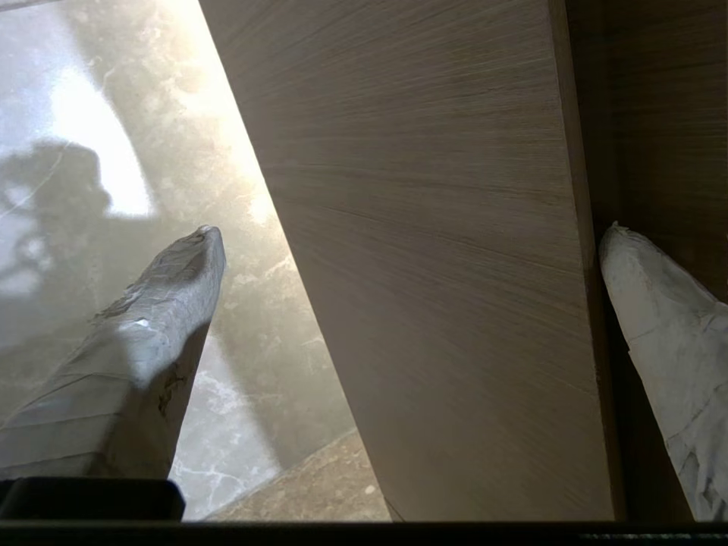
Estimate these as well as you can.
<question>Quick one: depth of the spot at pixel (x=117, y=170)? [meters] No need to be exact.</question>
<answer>It's 0.59 metres away.</answer>
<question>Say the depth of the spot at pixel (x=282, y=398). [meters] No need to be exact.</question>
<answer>Roughly 0.74 metres from the viewpoint.</answer>
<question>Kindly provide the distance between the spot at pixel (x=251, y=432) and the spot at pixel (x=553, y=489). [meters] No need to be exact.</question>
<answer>0.62 metres</answer>
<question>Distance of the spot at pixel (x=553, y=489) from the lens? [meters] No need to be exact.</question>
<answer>I'd estimate 0.18 metres.</answer>
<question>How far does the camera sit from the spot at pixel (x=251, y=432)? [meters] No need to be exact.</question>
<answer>Around 0.73 metres.</answer>
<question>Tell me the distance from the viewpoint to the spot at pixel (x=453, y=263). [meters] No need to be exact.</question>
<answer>0.17 metres, roughly.</answer>
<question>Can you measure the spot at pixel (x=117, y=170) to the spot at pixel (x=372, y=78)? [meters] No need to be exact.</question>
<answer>Roughly 0.52 metres.</answer>
